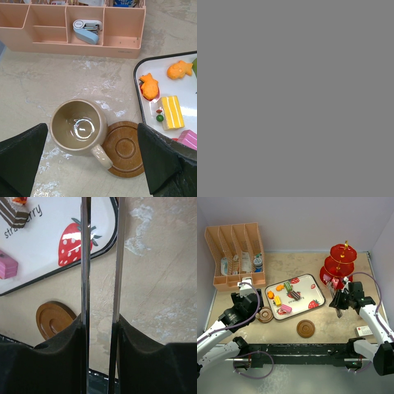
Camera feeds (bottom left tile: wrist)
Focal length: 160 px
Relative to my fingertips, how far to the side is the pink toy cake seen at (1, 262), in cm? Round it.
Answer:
left: 18
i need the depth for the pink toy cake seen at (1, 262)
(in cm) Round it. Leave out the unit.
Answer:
30
